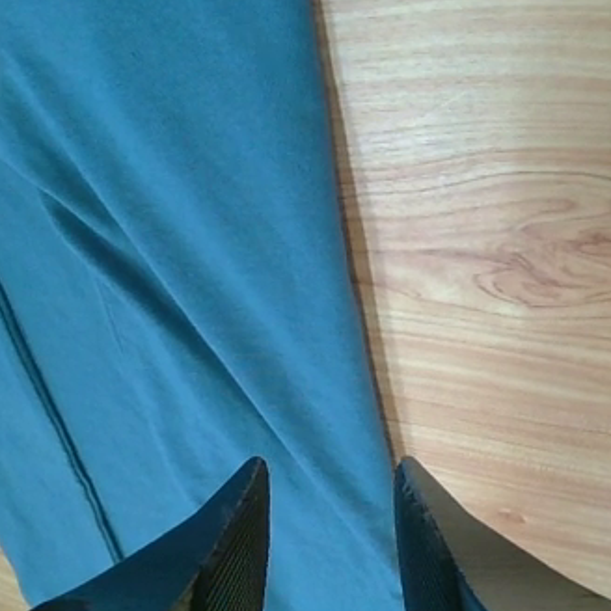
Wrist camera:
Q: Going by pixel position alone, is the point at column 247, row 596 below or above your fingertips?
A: below
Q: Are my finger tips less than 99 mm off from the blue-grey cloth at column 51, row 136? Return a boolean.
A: false
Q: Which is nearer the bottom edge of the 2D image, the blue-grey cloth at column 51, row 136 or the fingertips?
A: the fingertips
